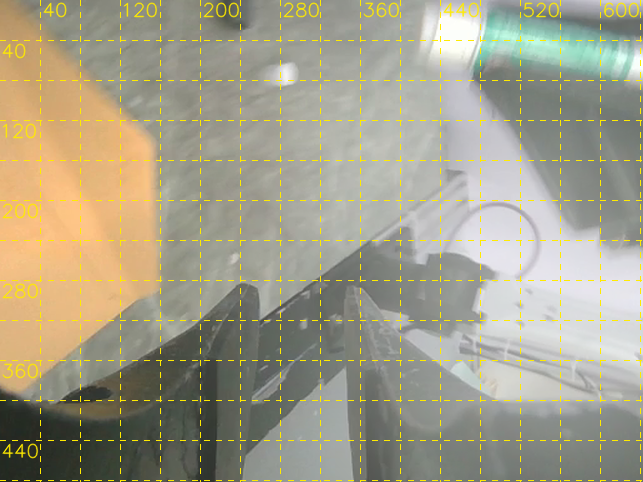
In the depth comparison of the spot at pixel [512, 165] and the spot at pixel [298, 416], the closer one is the spot at pixel [298, 416].
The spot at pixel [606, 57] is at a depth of 16.8 cm.
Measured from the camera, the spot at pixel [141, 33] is 38.1 cm away.
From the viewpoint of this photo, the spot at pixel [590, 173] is 18.9 cm away.
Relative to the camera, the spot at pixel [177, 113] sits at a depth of 41.4 cm.
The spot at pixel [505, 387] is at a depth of 108.5 cm.
